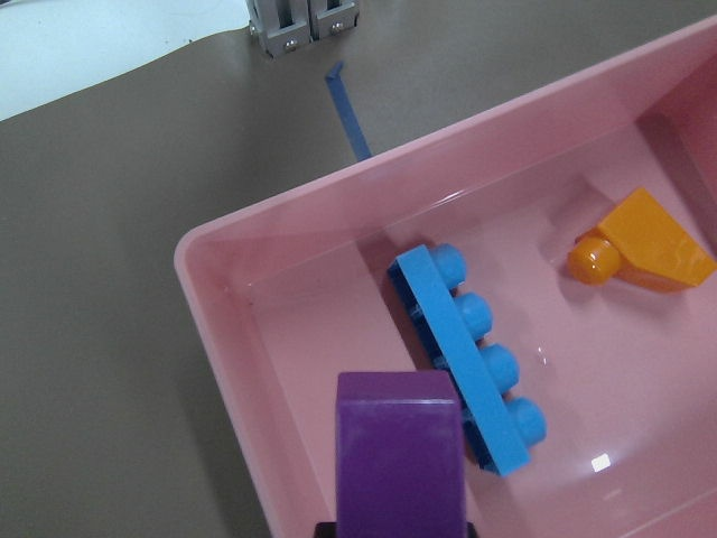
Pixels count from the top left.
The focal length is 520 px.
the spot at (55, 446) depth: 306 millimeters
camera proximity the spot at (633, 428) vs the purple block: the purple block
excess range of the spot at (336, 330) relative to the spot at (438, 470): 204 millimeters
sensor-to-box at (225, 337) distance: 240 millimeters
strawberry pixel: not in this picture
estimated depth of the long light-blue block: 287 millimeters
